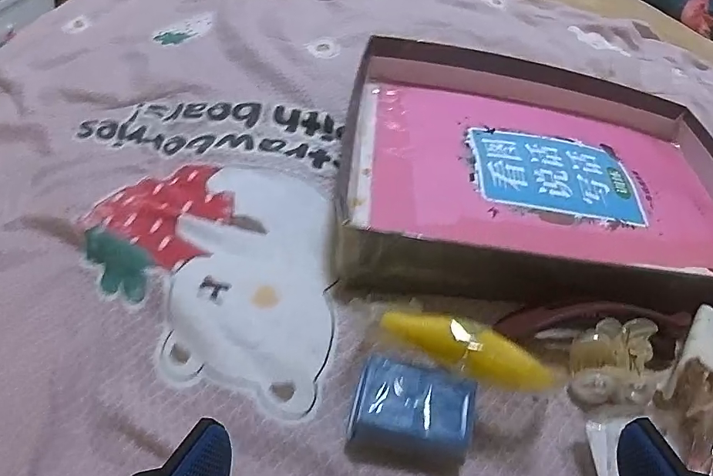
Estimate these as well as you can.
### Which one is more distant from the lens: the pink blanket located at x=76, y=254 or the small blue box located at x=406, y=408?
The pink blanket

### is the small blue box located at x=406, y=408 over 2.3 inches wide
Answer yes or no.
No

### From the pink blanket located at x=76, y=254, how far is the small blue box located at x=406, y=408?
187 millimetres

